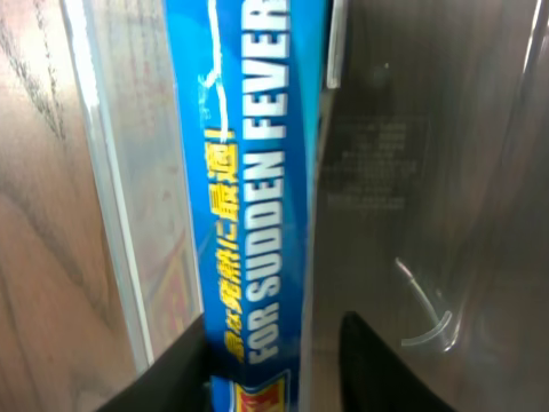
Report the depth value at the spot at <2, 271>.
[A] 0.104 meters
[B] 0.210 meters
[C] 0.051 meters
B
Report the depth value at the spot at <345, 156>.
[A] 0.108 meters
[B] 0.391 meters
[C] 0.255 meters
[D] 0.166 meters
D
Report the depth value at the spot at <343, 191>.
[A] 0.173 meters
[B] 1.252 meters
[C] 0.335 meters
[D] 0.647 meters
A
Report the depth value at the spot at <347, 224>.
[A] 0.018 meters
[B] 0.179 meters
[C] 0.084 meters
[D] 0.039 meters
B
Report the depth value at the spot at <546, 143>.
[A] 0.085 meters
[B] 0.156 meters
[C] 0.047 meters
B
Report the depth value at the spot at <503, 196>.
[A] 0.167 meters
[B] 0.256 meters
A
